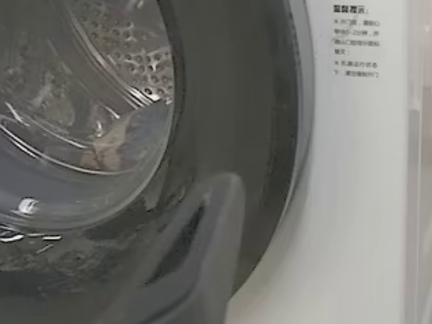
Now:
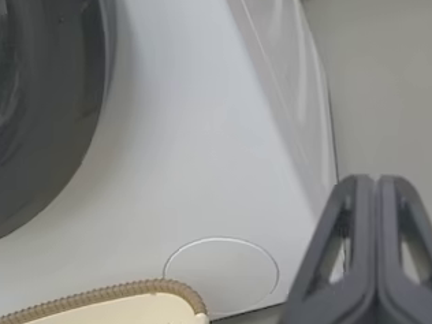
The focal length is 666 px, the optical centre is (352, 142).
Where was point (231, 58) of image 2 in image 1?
[387, 277]
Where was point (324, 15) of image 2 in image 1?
out of view
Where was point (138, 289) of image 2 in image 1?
out of view
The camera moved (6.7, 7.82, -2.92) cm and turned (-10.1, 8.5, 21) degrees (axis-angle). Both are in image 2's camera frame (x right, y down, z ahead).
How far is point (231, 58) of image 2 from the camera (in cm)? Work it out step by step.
Same point in image 1: (387, 277)
Lens distortion: small
Corrected for the turn = (387, 277) rotated by (10.1, -8.5, -21) degrees = (314, 157)
Parallax in y = 157 - 58 = 99 px
Pixels from centre = 157 - 142 = 15 px
Depth = (focal length * move down - pixels from centre * move ahead) / parallax = (666 * 7.82 - 15 * (-2.92)) / 99 = (5208.12 - (-43.8)) / 99 = 5251.92 / 99 = 53.0 cm
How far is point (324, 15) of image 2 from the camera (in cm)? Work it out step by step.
Same point in image 1: out of view, so can't triangulate
Estimated depth ~ 128.1 cm
